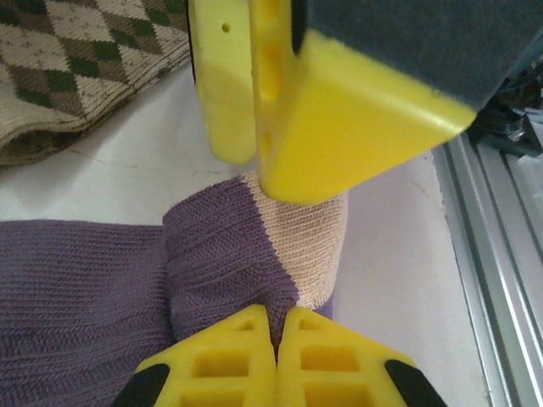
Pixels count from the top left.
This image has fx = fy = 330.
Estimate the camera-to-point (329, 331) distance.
7.6 centimeters

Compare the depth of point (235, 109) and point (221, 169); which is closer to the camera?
point (235, 109)

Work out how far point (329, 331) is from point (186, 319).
4.2 centimeters

